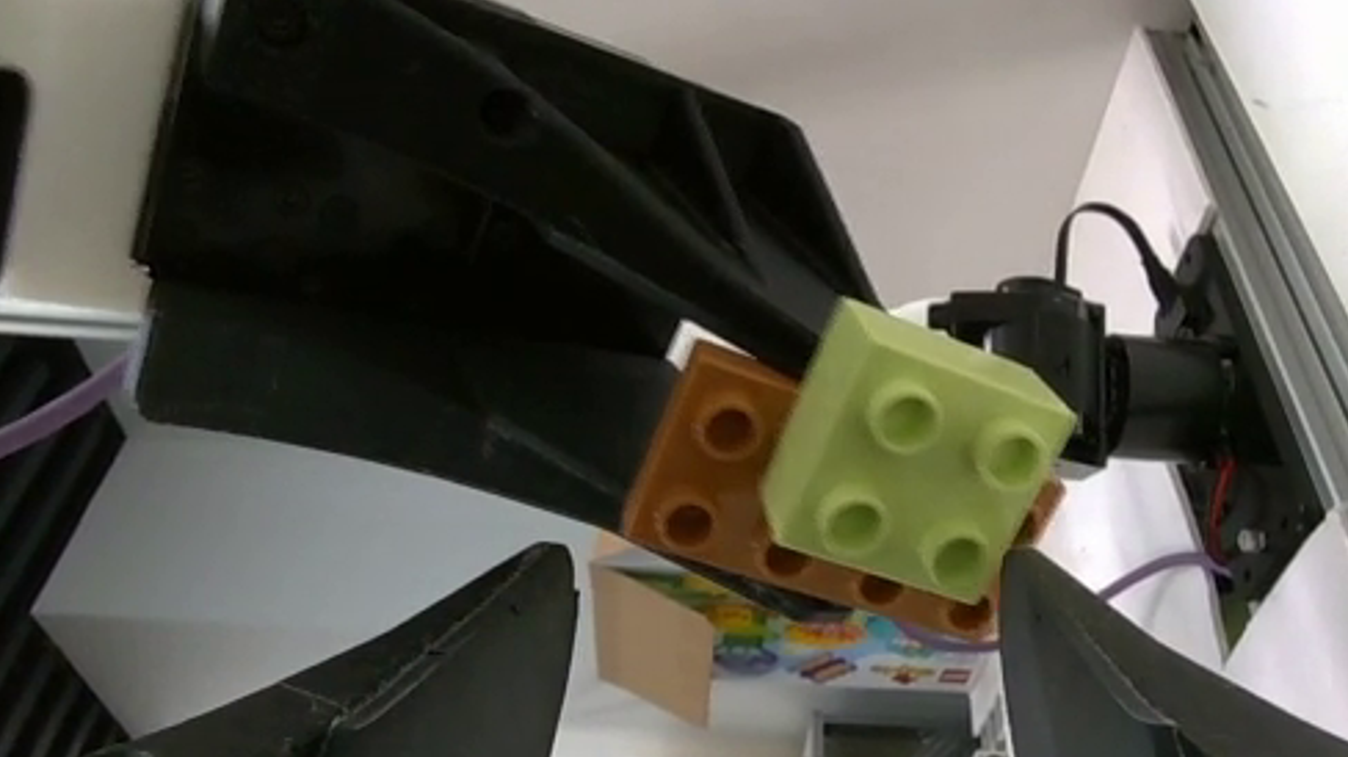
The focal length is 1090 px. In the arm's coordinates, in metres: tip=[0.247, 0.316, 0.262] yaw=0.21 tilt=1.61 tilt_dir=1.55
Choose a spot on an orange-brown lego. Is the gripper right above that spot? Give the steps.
Orange-brown lego: pixel (694, 504)
Spot straight below the gripper: (825, 569)
Offset right in the picture ≈ -0.002 m
Offset up in the picture ≈ 0.013 m
Picture right, in the arm's axes = (cos(yaw), sin(yaw)) = (cos(0.21), sin(0.21)) = (0.978, 0.208)
Picture up, in the arm's axes = (-sin(yaw), cos(yaw)) = (-0.208, 0.978)
Move = offset right × picture right + offset up × picture up = -0.002 × (0.978, 0.208) + 0.013 × (-0.208, 0.978) = (-0.005, 0.012) m
New position = tip + move = (0.247, 0.316) + (-0.005, 0.012) = (0.242, 0.328) m
Distance to move = √((-0.005)² + 0.012²) = 0.013 m
Lined up (within 0.02 m)? 0.013 < 0.02, so yes
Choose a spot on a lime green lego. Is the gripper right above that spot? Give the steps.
Lime green lego: pixel (921, 440)
Spot straight below the gripper: (825, 569)
Offset right in the picture ≈ 0.022 m
Offset up in the picture ≈ 0.002 m
Picture right, in the arm's axes = (cos(yaw), sin(yaw)) = (cos(0.21), sin(0.21)) = (0.978, 0.208)
Picture up, in the arm's axes = (-sin(yaw), cos(yaw)) = (-0.208, 0.978)
Move = offset right × picture right + offset up × picture up = 0.022 × (0.978, 0.208) + 0.002 × (-0.208, 0.978) = (0.021, 0.007) m
New position = tip + move = (0.247, 0.316) + (0.021, 0.007) = (0.268, 0.323) m
Distance to move = √(0.021² + 0.007²) = 0.022 m
Lined up (within 0.02 m)? 0.022 ≥ 0.02, so no
